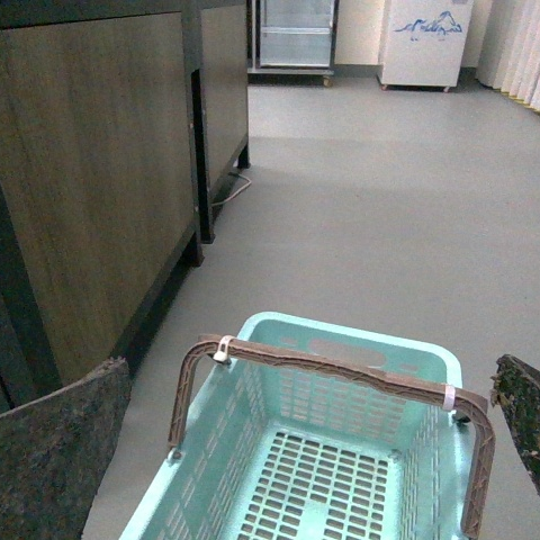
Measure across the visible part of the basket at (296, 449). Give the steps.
Physical span ≈ 28.1 cm
Edges: (171, 426), (489, 426)
Apparent span = 489 - 171 = 318 px
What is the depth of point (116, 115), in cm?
66.2
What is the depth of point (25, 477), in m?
0.07
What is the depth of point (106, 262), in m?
0.66
